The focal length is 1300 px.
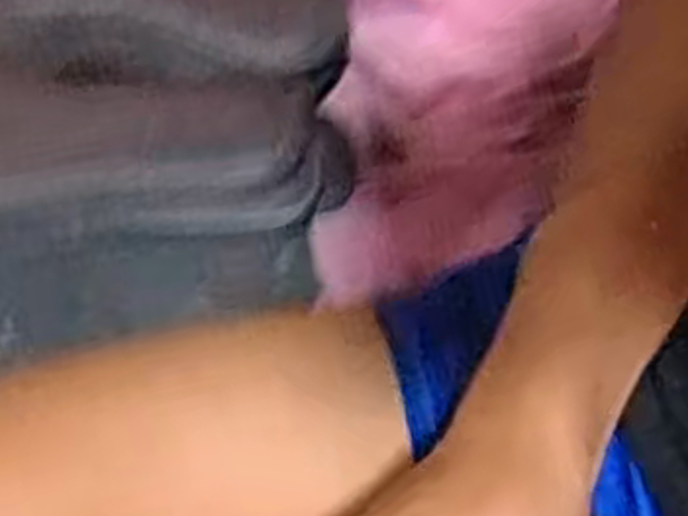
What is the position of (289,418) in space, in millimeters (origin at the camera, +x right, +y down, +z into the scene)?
(-19, 55, 445)

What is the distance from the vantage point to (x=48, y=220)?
2.261 feet

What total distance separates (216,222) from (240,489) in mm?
264

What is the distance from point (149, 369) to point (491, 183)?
0.766ft

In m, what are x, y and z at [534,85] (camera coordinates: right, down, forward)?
(0.094, -0.085, 0.638)

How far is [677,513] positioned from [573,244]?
118 mm

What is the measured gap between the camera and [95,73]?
2.199 feet

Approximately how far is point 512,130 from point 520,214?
0.048 meters

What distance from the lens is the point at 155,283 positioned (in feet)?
2.262

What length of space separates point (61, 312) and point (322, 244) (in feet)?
0.495

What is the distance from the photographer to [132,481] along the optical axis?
0.426m

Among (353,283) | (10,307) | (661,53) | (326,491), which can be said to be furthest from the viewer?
(10,307)

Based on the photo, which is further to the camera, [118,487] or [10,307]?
[10,307]

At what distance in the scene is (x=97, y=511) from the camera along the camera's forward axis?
0.420 meters

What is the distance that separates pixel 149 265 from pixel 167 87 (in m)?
0.096

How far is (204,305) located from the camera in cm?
69.0

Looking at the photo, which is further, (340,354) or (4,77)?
(4,77)

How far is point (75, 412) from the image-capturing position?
0.435 m

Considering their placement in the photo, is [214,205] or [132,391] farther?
[214,205]

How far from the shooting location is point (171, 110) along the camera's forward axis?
662mm

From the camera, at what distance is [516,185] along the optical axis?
62.2 cm

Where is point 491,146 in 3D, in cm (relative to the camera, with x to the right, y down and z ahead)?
(7.2, -5.5, 63.7)

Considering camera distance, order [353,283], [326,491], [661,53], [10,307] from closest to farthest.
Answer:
[661,53]
[326,491]
[353,283]
[10,307]
